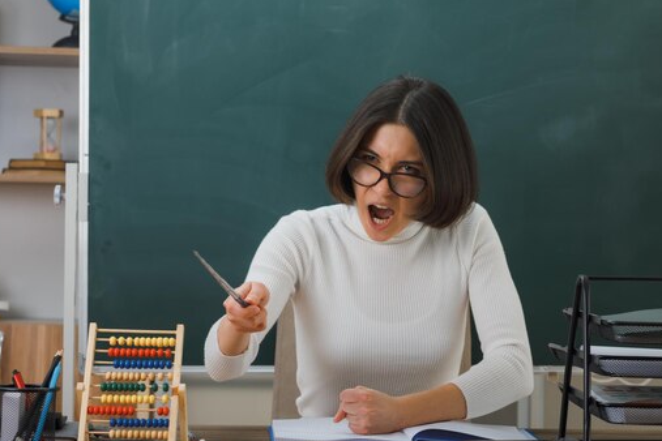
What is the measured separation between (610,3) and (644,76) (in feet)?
0.72

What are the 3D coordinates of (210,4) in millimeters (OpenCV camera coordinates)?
(-320, -575, 2940)

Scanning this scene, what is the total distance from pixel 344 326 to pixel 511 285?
340 mm

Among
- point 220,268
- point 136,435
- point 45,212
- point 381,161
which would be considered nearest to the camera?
point 136,435

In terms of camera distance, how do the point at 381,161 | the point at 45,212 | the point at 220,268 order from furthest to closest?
the point at 45,212, the point at 220,268, the point at 381,161

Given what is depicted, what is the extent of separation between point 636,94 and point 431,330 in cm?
115

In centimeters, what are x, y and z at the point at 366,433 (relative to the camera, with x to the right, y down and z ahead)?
(6, 34, 176)

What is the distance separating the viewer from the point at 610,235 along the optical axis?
3.01 m

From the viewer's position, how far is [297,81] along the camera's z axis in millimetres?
2958

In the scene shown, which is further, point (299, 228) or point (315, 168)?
point (315, 168)

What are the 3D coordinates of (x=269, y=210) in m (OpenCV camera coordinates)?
(-0.16, -0.03, 2.95)

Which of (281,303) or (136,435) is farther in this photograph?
(281,303)

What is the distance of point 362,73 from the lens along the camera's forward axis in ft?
9.73

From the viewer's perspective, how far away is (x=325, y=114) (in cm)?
296

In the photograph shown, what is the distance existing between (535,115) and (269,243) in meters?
1.09

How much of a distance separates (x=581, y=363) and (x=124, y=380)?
0.75 m

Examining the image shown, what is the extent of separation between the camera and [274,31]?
2.95 m

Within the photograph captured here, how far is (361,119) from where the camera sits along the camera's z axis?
2.11 meters

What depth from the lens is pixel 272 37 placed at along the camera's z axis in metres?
2.95

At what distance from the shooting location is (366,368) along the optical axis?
7.25ft

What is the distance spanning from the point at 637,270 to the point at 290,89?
1.05 m

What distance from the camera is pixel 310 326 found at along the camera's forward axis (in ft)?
7.35
